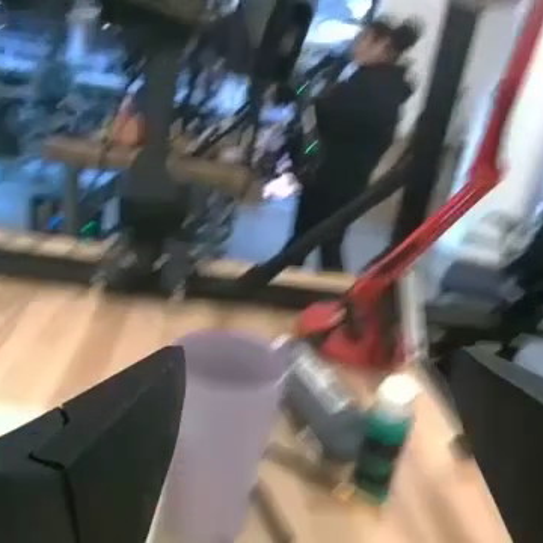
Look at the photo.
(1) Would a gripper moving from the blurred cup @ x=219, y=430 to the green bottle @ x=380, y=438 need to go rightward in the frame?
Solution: yes
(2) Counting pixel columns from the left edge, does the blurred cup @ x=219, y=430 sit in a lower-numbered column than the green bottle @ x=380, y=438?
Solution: yes
